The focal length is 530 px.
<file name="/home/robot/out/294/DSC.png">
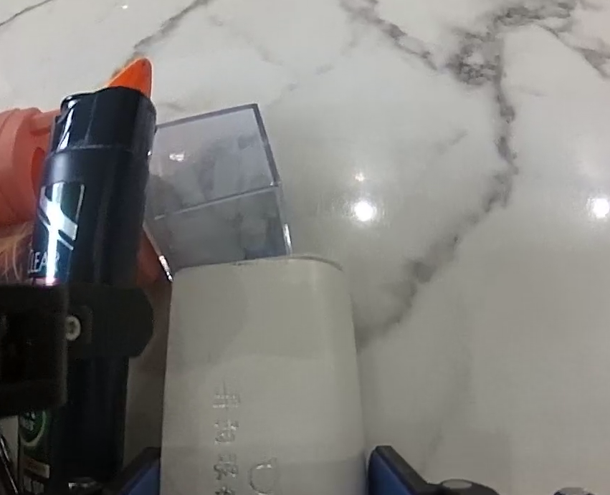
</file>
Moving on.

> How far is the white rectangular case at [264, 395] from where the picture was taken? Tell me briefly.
Depth: 0.131 metres.
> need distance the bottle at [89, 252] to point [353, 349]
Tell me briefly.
Looks like 0.075 metres.
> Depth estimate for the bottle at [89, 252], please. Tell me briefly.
Estimated at 0.135 metres.
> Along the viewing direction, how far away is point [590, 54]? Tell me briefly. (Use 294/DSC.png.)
Maybe 0.270 metres.
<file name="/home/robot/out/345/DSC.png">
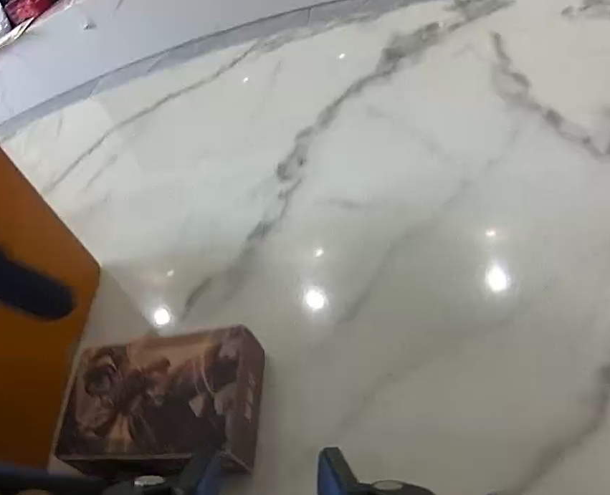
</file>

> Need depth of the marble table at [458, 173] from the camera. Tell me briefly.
About 0.267 metres from the camera.
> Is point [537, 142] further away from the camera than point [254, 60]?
no
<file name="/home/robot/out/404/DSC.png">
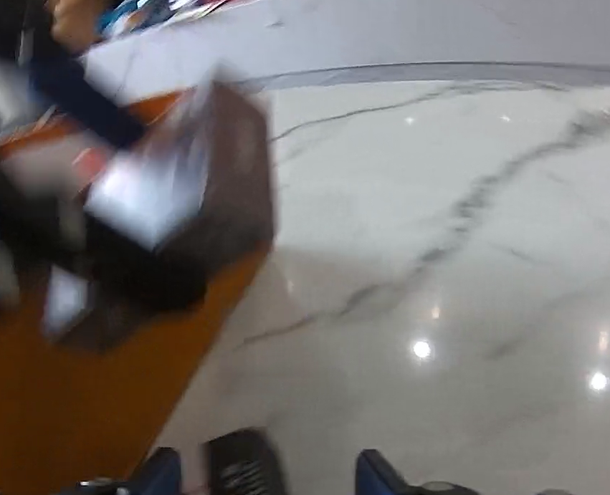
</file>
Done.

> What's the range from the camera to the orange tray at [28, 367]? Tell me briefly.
Maybe 0.176 metres.
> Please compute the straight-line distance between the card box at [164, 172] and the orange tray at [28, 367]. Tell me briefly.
Estimated: 0.100 metres.
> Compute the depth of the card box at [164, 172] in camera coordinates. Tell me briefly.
Roughly 0.133 metres.
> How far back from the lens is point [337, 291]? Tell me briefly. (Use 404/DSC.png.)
0.309 metres from the camera.
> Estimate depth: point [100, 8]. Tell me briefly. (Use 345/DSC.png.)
It's 1.573 metres away.
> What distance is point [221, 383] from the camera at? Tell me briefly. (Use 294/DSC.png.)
Estimated at 0.133 metres.
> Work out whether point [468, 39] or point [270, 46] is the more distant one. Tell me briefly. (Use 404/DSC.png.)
Point [270, 46] is farther.
